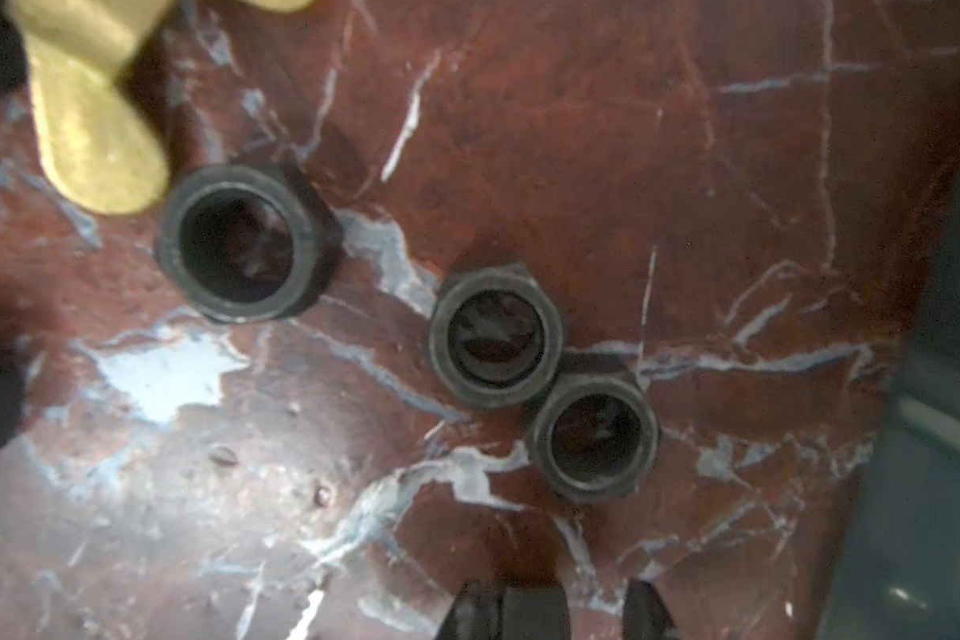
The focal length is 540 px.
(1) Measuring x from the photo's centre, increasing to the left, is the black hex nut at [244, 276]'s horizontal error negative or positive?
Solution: Positive.
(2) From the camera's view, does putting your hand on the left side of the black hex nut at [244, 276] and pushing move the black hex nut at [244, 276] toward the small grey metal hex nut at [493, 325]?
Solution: Yes.
